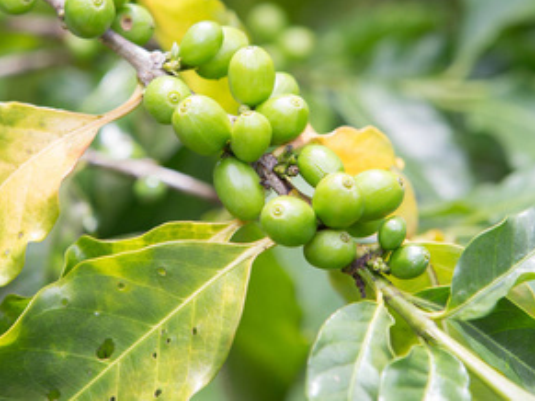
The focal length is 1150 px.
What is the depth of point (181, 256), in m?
0.27
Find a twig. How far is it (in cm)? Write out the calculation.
Position in the image: (155, 171)
Edge pixels: (85, 153), (216, 194)
Apparent span = √((216 - 85)² + (194 - 153)²) = 137 px
True span ≈ 4.3 cm
Depth = focal length × true span / apparent span = 1150 × 4.3 / 137 = 36.1 cm
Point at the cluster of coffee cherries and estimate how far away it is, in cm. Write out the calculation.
Position in the image: (269, 131)
Edge pixels: (177, 57), (416, 274)
Apparent span = √((416 - 177)² + (274 - 57)²) = 323 px
True span ≈ 7.7 cm
Depth = focal length × true span / apparent span = 1150 × 7.7 / 323 = 27.4 cm
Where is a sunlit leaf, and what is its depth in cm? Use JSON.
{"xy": [519, 252], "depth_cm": 27.0}
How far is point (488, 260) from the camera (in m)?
0.27
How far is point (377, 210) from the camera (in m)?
0.27
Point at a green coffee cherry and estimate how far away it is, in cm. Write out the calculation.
Position in the image: (250, 76)
Edge pixels: (250, 46), (252, 105)
Apparent span = √((252 - 250)² + (105 - 46)²) = 59 px
True span ≈ 1.4 cm
Depth = focal length × true span / apparent span = 1150 × 1.4 / 59 = 27.3 cm
